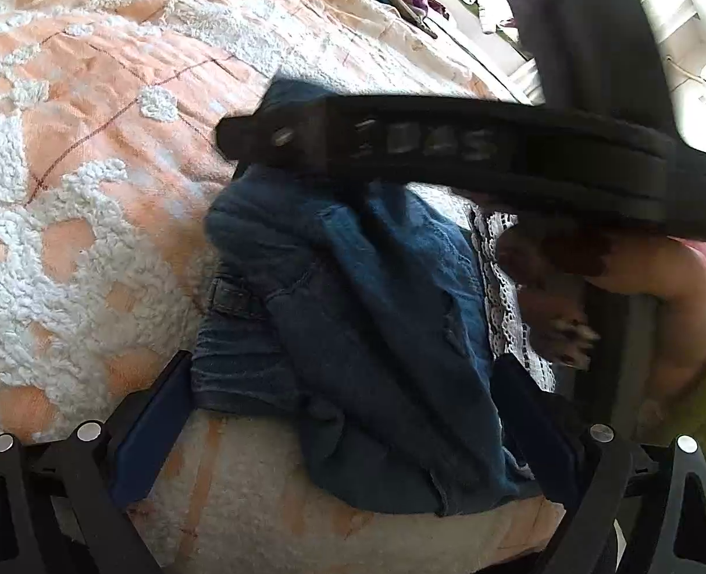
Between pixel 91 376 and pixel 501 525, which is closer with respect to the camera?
pixel 91 376

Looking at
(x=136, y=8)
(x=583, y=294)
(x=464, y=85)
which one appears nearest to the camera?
(x=583, y=294)

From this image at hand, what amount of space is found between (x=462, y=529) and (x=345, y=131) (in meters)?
0.185

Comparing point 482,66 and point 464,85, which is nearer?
point 464,85

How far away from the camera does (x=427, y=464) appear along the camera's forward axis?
0.111 meters

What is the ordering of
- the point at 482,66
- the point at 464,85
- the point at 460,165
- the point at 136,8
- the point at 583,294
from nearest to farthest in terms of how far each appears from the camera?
1. the point at 460,165
2. the point at 583,294
3. the point at 136,8
4. the point at 464,85
5. the point at 482,66

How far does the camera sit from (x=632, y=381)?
0.316ft

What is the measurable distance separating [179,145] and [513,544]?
29.5 centimetres

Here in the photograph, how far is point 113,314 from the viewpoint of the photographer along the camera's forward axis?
0.090 meters

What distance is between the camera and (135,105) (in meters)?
0.123

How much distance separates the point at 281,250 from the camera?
102 mm

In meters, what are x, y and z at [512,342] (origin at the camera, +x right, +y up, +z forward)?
(0.097, -0.035, 0.201)

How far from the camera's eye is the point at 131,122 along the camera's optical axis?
0.120 meters

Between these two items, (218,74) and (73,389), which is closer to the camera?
(73,389)

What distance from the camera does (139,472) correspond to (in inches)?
2.55

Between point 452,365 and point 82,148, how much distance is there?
6.05 inches

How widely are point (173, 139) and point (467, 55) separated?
128.6 cm

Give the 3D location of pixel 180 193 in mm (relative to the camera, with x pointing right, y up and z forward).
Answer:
(-68, 36, 126)

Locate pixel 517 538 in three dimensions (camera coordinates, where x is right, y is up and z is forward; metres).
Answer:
(0.107, -0.167, 0.173)

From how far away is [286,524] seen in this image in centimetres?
10.2

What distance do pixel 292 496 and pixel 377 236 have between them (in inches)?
3.64

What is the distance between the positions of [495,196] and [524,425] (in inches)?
2.46

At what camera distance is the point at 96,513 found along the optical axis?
41mm
